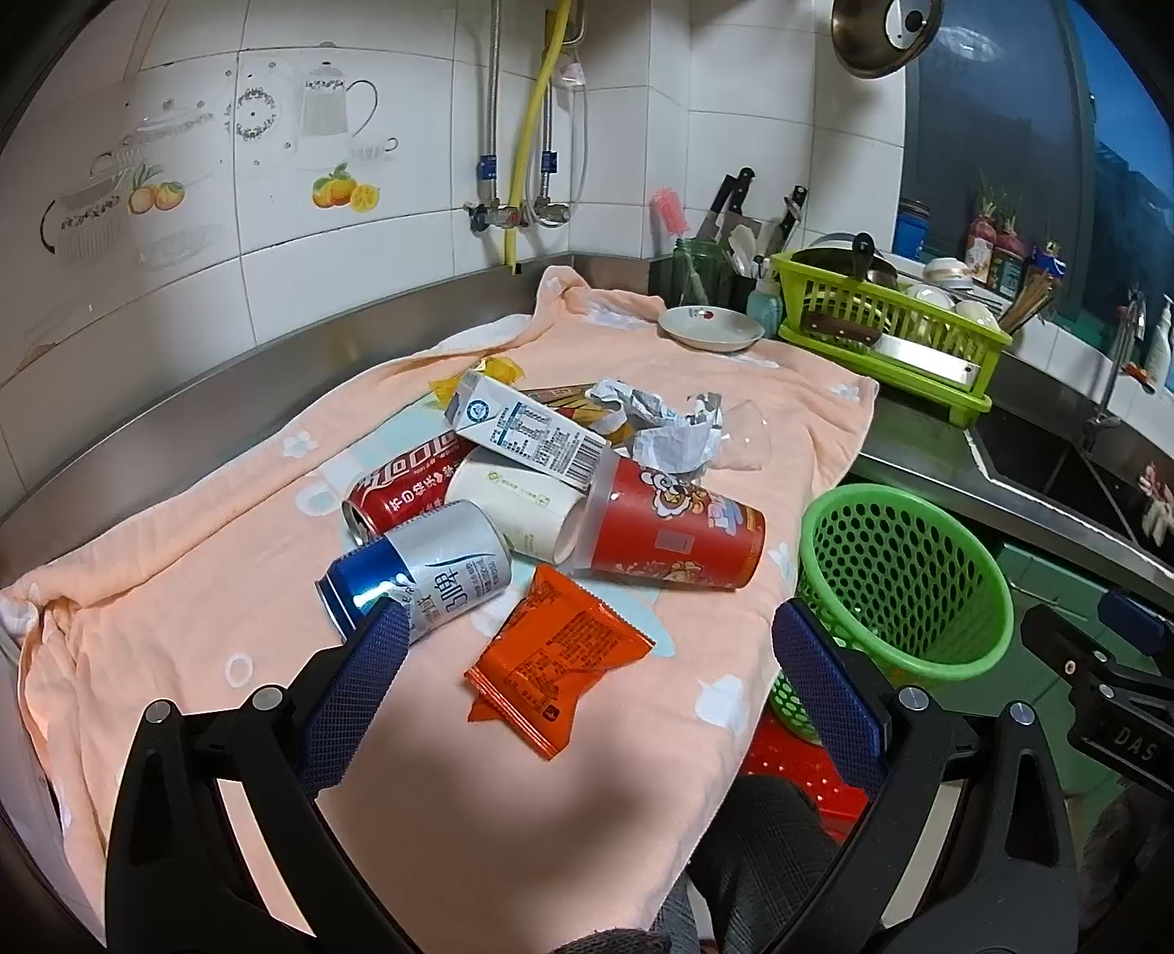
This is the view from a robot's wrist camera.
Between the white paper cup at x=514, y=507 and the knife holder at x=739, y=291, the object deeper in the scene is the knife holder.
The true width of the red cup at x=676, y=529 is 0.066 m.
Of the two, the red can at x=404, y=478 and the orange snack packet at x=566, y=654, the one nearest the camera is the orange snack packet.
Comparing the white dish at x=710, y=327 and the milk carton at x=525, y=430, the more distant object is the white dish.
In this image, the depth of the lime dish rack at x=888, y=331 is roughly 0.561 m.
